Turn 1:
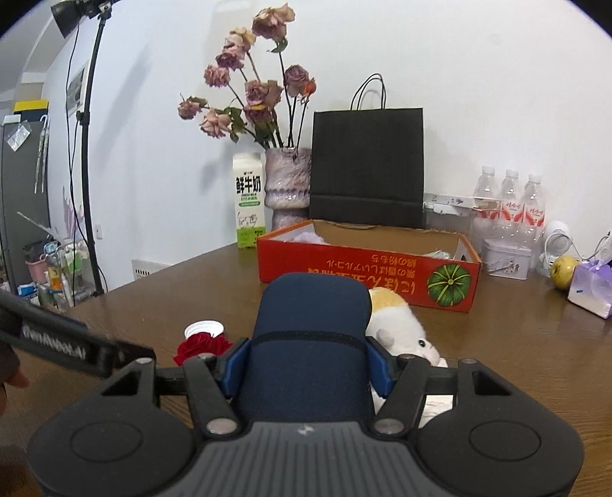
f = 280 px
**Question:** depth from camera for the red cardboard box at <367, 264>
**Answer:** roughly 14.4 inches

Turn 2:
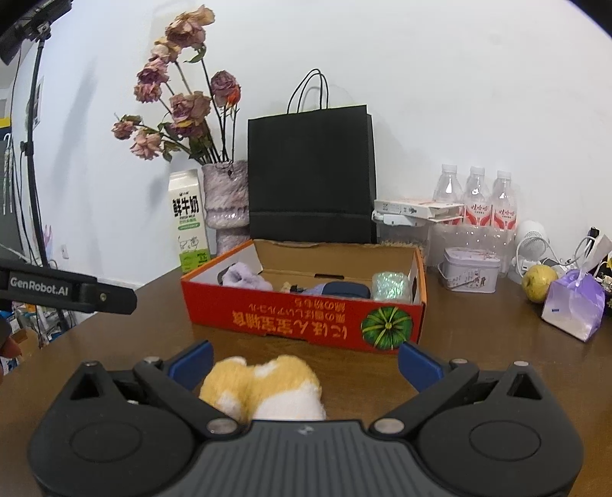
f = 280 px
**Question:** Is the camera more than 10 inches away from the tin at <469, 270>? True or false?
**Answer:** true

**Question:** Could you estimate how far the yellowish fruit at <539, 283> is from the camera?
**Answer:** roughly 14.0 inches

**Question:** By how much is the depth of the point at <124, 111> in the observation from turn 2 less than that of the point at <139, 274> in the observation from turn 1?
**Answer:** 18.3 inches

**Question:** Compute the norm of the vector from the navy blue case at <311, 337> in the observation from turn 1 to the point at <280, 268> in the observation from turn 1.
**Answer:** roughly 12.0 inches

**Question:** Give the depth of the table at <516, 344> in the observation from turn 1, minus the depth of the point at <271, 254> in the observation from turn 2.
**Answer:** -12.4 inches

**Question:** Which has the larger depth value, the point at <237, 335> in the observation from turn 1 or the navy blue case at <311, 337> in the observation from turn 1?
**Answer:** the point at <237, 335> in the observation from turn 1

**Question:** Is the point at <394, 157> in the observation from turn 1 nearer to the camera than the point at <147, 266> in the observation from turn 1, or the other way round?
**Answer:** the point at <394, 157> in the observation from turn 1

